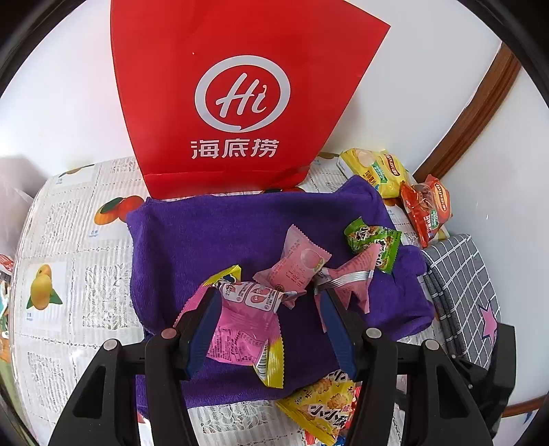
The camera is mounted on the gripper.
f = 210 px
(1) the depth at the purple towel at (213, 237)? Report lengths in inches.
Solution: 9.4 in
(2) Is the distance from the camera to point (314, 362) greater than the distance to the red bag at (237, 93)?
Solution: yes
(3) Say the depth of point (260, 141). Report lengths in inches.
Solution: 8.2 in
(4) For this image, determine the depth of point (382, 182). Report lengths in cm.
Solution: 31.6 cm
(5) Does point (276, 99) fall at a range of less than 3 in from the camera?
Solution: no
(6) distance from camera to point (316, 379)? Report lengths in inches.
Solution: 6.2 in
